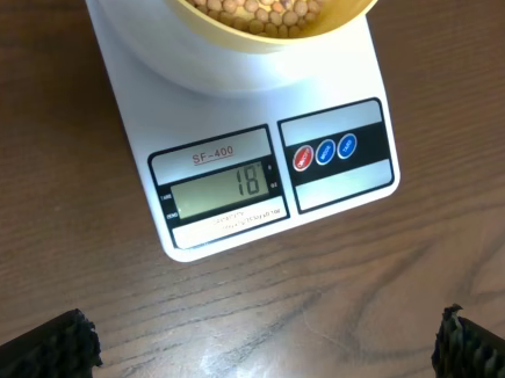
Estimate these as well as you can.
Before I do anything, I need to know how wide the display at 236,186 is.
I'd say 1.8 centimeters.
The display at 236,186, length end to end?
5.1 centimeters or so.
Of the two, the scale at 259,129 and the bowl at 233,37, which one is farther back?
It would be the scale.
